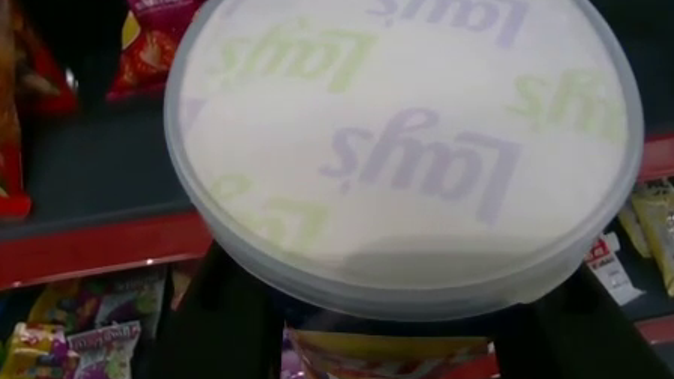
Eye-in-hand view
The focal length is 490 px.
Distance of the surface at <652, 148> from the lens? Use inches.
16.2
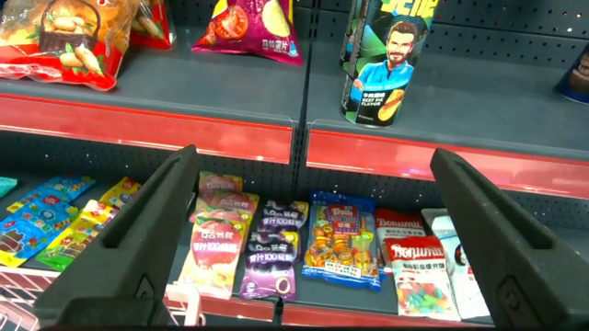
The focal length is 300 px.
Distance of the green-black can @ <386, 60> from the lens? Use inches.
11.0
